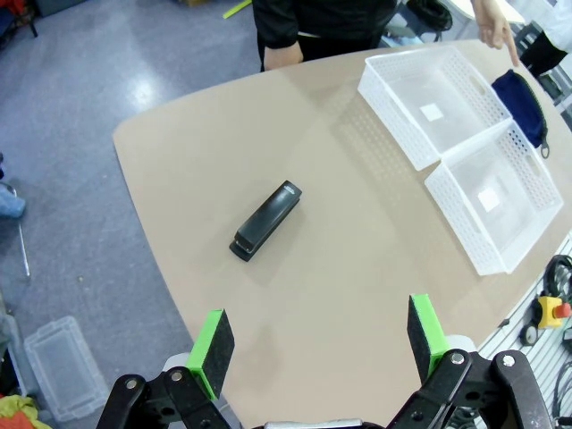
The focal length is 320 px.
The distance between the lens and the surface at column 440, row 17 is 144 cm.
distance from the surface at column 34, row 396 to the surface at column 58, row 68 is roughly 187 cm
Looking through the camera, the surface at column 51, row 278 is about 115 cm away.
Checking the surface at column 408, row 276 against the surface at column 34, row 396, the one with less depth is the surface at column 408, row 276.
